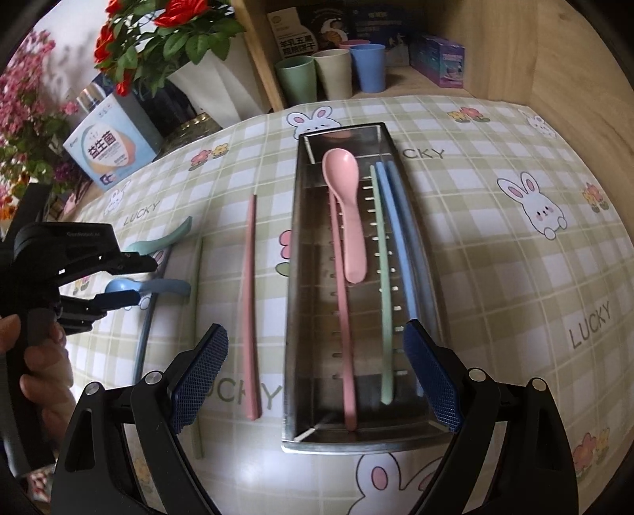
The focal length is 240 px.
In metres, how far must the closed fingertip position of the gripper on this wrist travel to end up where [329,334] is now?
0.05

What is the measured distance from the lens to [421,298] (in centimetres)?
15.7

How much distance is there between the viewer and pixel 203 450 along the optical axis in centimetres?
14.3

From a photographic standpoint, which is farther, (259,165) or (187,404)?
(259,165)

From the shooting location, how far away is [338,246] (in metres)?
0.20

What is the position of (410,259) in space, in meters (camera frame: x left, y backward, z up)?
(-0.076, -0.181, 0.003)

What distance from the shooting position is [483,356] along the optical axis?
0.14m

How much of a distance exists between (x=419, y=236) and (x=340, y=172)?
0.399 ft

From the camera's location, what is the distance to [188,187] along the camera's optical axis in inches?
12.71

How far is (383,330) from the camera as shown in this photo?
16.6cm

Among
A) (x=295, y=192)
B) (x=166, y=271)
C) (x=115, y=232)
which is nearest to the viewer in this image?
(x=295, y=192)

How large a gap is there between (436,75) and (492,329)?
54.6 centimetres

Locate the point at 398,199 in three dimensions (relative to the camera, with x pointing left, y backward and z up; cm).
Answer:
(-7.8, -21.1, 5.8)

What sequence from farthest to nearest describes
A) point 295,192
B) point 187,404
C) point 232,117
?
point 232,117 > point 295,192 > point 187,404

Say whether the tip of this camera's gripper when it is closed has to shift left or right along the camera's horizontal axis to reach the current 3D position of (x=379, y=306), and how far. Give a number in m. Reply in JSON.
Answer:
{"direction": "right", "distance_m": 0.049}

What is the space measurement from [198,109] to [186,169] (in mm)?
381

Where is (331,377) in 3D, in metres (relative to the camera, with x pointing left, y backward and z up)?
(-0.013, -0.159, -0.080)

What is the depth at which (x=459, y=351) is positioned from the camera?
0.473ft

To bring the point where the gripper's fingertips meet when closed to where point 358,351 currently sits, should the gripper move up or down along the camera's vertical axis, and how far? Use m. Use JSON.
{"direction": "down", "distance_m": 0.026}

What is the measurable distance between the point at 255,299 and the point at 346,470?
0.510ft

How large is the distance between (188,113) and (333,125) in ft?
1.72

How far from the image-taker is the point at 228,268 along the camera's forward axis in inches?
8.93

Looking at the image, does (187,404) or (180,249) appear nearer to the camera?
(187,404)

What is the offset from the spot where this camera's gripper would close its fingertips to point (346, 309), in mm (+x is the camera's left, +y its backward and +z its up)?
(-24, -49, 2)

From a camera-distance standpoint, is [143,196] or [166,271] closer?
[166,271]

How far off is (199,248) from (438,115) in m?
0.39

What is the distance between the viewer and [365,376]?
0.504ft
